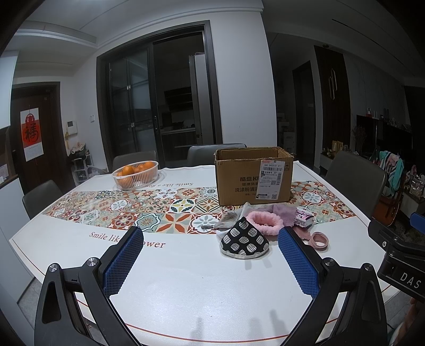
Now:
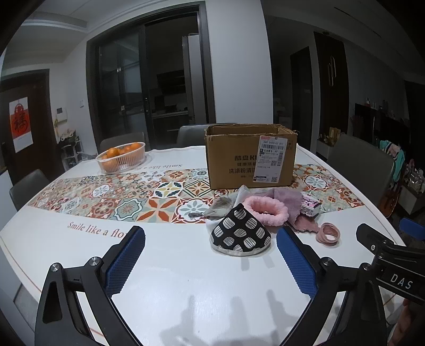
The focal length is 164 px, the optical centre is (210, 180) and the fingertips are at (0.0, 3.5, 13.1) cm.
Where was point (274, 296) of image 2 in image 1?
[273, 295]
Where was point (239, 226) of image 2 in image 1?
[243, 235]
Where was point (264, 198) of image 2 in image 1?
[263, 213]
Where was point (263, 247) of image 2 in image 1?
[262, 252]
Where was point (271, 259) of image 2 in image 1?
[269, 261]
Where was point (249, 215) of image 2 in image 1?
[251, 225]
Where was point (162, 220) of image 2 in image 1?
[178, 232]
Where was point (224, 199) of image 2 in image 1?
[231, 214]
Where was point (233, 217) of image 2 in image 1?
[238, 227]
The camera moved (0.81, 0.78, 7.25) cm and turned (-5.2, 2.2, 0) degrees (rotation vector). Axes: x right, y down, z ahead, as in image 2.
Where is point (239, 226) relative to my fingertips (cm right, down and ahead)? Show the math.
Same point in image 1: (243, 235)
Lens distortion: small
Without the rotation = (243, 235) rotated by (5.2, -2.2, 0) degrees = (236, 219)
Disparity in y = 219 − 226 = -7 px, too small to triangulate
Estimated depth ≈ 23.5 cm
Right of the camera ≈ 4.3 cm
Down from the camera ≈ 6.8 cm
Offset = (right, down, depth) − fingertips = (4.3, 6.8, 23.5) − (0.0, 3.5, 13.1) = (4.3, 3.3, 10.4) cm
Would the fingertips close on that exact spot? no
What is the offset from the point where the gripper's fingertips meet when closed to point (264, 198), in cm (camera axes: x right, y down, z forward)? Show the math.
Same point in image 1: (263, 213)
Lens distortion: small
Without the rotation = (263, 213) rotated by (5.2, -2.2, 0) degrees = (255, 197)
Disparity in x = 255 − 264 = -9 px, too small to triangulate
Estimated depth ≈ 28.9 cm
Right of the camera ≈ 9.9 cm
Down from the camera ≈ 3.3 cm
Offset = (right, down, depth) − fingertips = (9.9, 3.3, 28.9) − (0.0, 3.5, 13.1) = (9.9, -0.2, 15.8) cm
Would the fingertips close on that exact spot? no
